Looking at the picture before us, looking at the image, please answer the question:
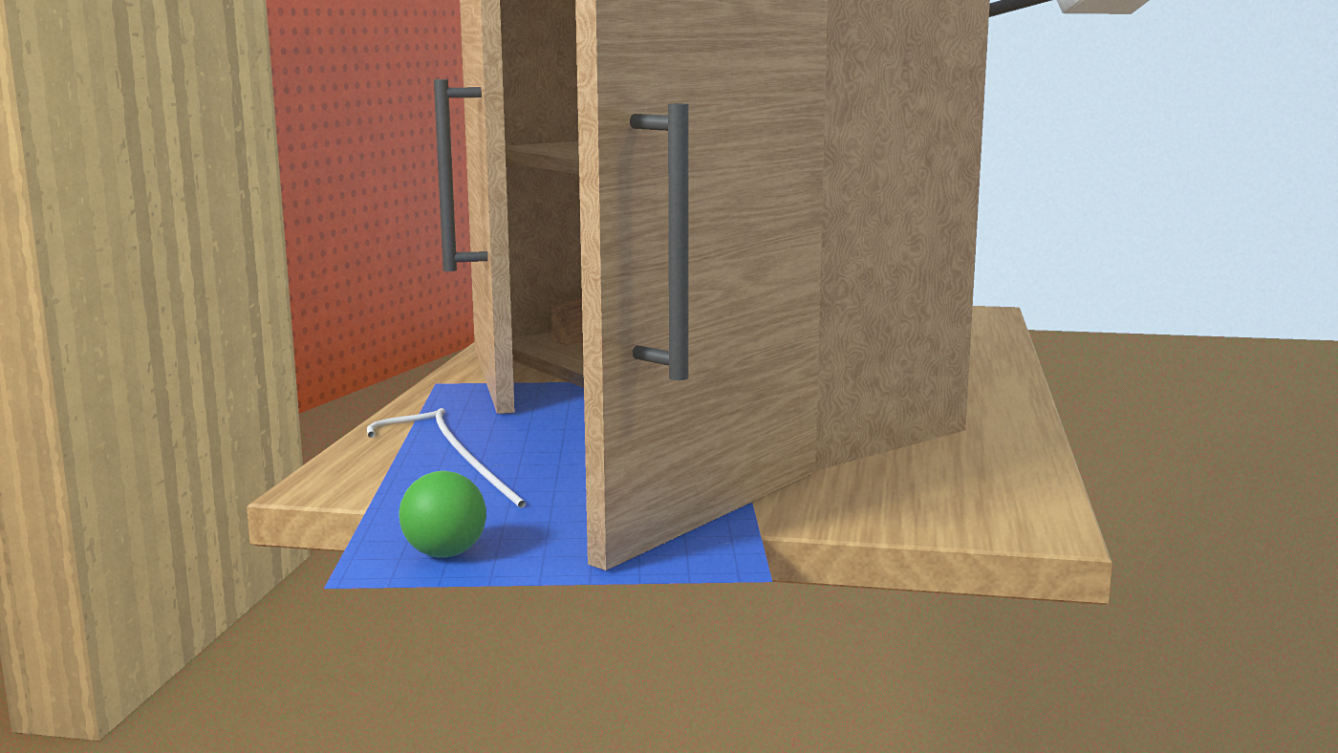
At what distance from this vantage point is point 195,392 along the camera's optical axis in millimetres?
2569

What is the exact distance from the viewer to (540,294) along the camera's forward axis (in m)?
1.271

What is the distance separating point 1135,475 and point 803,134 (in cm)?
309.0

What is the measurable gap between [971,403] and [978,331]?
0.891 feet

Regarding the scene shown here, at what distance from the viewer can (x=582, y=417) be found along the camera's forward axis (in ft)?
3.440

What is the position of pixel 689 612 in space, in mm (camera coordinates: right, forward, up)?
(44, 2809, -502)

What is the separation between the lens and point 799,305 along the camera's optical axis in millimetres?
859

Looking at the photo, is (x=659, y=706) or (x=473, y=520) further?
(x=659, y=706)

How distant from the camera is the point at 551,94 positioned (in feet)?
4.047

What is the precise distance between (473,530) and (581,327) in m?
0.506

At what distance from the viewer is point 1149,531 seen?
324.0cm

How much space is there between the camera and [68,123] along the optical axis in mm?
2147

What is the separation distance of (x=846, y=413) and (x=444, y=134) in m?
0.373

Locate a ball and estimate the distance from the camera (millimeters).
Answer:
[442, 514], 746 millimeters

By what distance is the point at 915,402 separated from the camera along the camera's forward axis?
0.969 meters

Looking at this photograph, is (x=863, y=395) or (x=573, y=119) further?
(x=573, y=119)

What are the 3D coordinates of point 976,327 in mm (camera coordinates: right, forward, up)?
(315, 1353, 51)

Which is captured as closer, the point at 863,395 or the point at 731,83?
the point at 731,83
